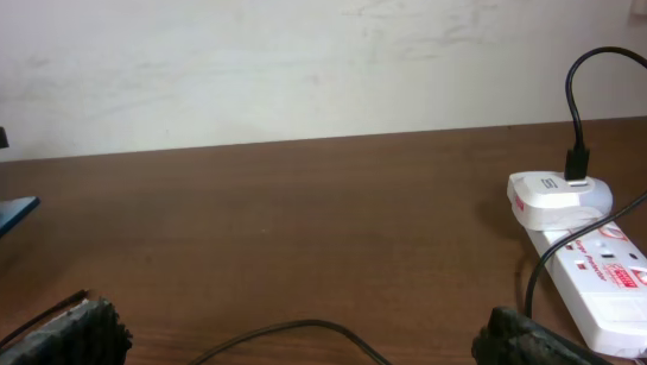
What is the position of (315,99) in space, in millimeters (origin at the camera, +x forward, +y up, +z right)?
(608, 131, -14)

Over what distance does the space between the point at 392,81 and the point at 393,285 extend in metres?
0.349

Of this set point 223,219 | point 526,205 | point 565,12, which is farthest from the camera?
point 565,12

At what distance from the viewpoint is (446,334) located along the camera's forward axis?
0.947ft

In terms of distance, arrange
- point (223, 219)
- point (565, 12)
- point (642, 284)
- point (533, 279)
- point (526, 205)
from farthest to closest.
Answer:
point (565, 12)
point (223, 219)
point (526, 205)
point (533, 279)
point (642, 284)

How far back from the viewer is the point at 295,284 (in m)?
0.350

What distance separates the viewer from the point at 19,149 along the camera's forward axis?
2.294 ft

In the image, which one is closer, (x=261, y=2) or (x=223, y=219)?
(x=223, y=219)

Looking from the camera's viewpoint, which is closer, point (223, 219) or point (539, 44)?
point (223, 219)

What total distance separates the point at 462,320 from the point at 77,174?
623 millimetres

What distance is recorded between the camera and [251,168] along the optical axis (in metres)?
0.568

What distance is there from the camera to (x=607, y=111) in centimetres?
58.1

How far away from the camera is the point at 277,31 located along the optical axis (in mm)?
563

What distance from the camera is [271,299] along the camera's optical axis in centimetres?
33.7

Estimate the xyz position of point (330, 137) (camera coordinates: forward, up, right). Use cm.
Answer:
(63.6, 7.4, 1.1)

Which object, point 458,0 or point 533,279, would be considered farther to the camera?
point 458,0

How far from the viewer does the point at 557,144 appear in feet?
1.745

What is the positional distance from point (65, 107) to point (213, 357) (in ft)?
1.897

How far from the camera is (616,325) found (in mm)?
255

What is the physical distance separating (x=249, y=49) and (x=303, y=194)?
0.249m

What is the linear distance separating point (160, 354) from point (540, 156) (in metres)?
0.489

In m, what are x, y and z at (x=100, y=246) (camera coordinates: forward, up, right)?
(0.433, -0.075, -0.259)

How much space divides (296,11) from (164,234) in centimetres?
35.6
